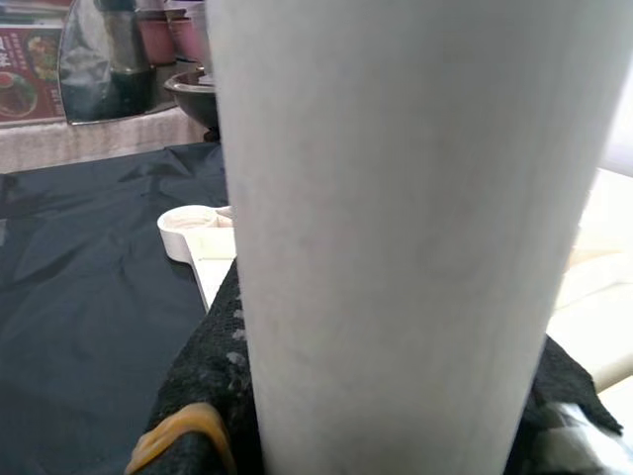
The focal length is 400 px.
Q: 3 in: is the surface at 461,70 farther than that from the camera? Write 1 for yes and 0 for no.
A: 0
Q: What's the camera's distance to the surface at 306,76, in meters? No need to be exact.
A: Measured from the camera, the surface at 306,76 is 0.04 m away.
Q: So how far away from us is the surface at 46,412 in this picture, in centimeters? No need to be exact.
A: In this image, the depth of the surface at 46,412 is roughly 23 cm.
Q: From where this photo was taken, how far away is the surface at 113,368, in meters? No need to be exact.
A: The camera sees the surface at 113,368 at a depth of 0.26 m.
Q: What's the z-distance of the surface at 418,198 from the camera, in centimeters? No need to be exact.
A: The surface at 418,198 lies at roughly 4 cm from the camera.
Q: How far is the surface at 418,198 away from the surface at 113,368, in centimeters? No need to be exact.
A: Measured point to point, the surface at 418,198 and the surface at 113,368 are 27 cm apart.
